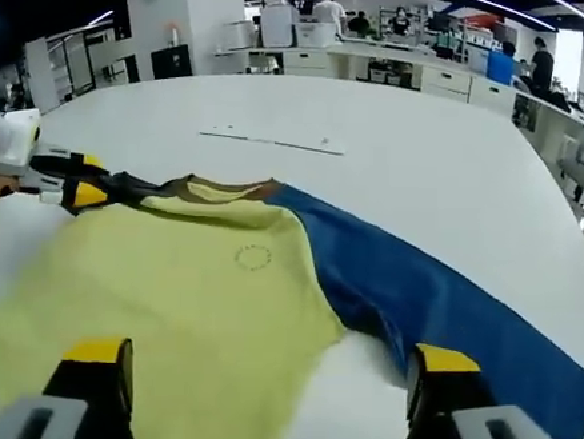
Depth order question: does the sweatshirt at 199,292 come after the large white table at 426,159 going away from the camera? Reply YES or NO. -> NO.
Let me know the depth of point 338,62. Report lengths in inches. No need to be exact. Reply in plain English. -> Point 338,62 lies at roughly 88 in from the camera.
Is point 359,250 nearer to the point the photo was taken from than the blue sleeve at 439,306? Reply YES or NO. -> NO.
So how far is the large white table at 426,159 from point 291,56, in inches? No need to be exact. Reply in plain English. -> Measured in 3D, the distance from the large white table at 426,159 to point 291,56 is 82 in.
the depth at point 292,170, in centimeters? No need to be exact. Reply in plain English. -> Point 292,170 is at a depth of 39 cm.
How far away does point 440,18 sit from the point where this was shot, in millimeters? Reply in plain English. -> Looking through the camera, point 440,18 is about 3805 mm away.
